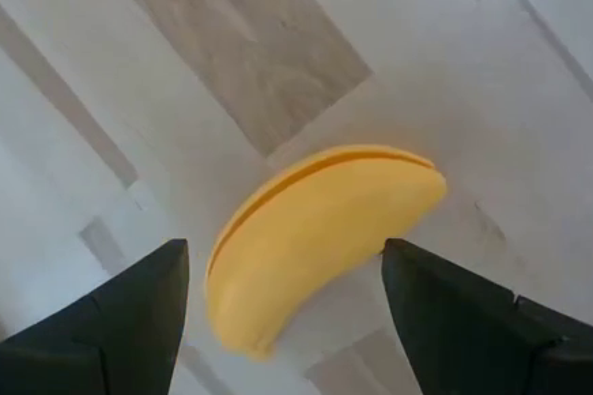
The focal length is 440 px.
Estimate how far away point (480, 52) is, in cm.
12.8
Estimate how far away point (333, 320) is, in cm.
16.4
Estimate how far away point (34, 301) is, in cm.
20.6
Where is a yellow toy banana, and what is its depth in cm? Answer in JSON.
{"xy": [314, 224], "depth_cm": 12.3}
